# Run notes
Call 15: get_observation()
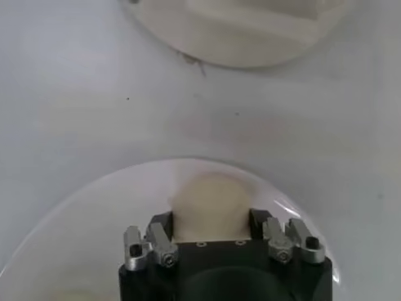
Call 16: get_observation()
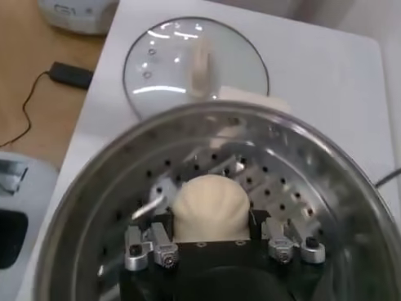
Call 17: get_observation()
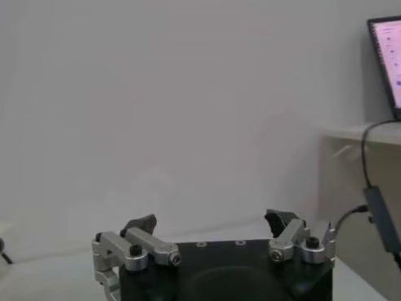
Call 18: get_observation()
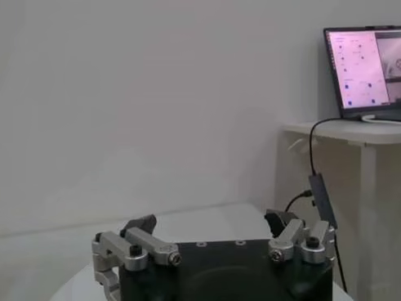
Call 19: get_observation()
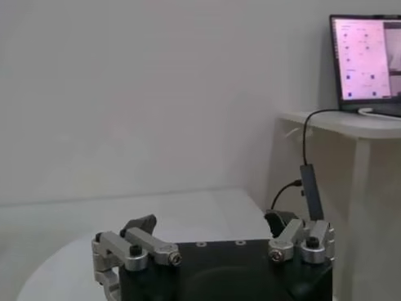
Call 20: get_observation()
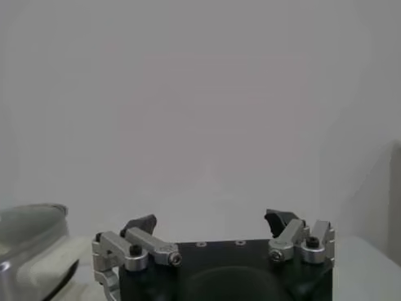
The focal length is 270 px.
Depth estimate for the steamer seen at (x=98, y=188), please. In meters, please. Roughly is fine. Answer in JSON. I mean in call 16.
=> {"estimate_m": 0.26}
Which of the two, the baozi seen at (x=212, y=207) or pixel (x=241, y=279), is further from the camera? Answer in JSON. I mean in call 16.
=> {"estimate": "baozi seen at (x=212, y=207)"}
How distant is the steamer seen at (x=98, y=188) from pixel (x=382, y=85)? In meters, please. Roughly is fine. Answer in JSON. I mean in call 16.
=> {"estimate_m": 0.63}
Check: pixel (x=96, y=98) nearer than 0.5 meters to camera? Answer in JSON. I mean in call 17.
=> {"estimate": false}
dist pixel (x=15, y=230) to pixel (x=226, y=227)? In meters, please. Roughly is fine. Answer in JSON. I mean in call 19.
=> {"estimate_m": 0.47}
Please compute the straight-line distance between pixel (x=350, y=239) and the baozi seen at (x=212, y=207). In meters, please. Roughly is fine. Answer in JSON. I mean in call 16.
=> {"estimate_m": 0.14}
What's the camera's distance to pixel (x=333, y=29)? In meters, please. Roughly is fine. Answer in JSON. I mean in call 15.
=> {"estimate_m": 0.34}
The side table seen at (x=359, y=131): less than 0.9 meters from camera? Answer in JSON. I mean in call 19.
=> {"estimate": true}
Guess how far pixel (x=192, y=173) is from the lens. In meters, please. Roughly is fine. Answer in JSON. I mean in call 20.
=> {"estimate_m": 0.67}
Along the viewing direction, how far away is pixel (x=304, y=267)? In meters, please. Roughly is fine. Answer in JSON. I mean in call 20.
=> {"estimate_m": 0.14}
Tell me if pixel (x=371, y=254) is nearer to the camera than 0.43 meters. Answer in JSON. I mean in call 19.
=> {"estimate": false}
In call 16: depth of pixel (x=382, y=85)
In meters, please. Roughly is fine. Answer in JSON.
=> {"estimate_m": 0.60}
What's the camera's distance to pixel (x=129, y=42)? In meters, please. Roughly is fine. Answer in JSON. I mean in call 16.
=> {"estimate_m": 0.55}
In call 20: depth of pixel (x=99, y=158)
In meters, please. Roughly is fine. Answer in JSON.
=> {"estimate_m": 0.67}
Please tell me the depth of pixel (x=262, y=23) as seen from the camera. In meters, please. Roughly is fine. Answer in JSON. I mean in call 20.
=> {"estimate_m": 0.62}
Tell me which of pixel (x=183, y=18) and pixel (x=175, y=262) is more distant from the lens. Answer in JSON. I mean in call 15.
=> {"estimate": "pixel (x=183, y=18)"}
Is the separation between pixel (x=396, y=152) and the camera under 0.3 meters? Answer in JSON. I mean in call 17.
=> {"estimate": false}
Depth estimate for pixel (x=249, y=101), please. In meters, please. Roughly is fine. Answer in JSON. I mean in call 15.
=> {"estimate_m": 0.30}
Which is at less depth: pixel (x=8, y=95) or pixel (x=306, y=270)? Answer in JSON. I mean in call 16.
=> {"estimate": "pixel (x=306, y=270)"}
